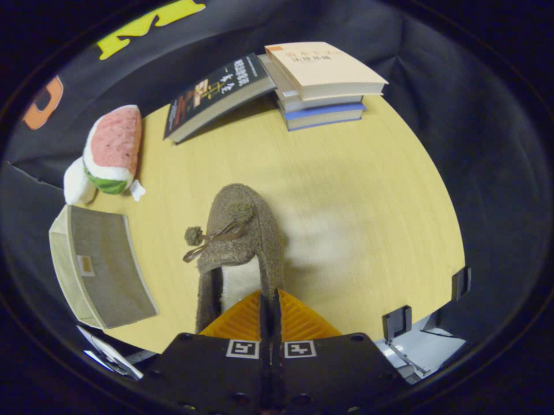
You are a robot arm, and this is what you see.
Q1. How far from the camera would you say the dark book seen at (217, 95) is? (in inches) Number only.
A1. 10.7

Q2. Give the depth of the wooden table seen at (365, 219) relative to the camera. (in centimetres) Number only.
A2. 27.5

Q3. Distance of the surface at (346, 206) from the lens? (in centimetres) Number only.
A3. 28.5

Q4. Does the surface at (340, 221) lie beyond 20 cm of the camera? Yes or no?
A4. yes

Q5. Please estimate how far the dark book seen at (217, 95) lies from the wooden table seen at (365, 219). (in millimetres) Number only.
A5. 364

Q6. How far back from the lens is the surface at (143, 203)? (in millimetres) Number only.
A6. 340

